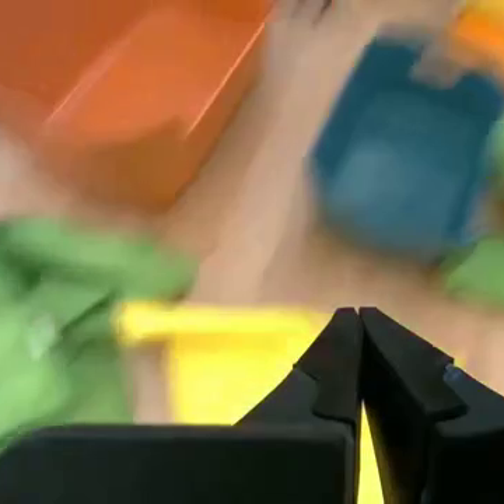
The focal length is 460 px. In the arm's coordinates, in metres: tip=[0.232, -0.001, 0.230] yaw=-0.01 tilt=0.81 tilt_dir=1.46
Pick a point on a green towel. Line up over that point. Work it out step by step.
Green towel: pixel (55, 270)
Spot straight below the gripper: (294, 432)
Gap right in the image ≈ -0.197 m
Gap up in the image ≈ 0.122 m
Image right, in the arm's axes = (cos(yaw), sin(yaw)) = (cos(-0.01), sin(-0.01)) = (1.000, -0.010)
Image up, in the arm's axes = (-sin(yaw), cos(yaw)) = (0.010, 1.000)
Move = gap right × image right + gap up × image up = -0.197 × (1.000, -0.010) + 0.122 × (0.010, 1.000) = (-0.196, 0.124) m
New position = tip + move = (0.232, -0.001) + (-0.196, 0.124) = (0.036, 0.123) m
Distance to move = √((-0.196)² + 0.124²) = 0.232 m
Lined up before moving (within 0.02 m)? 0.232 ≥ 0.02, so no
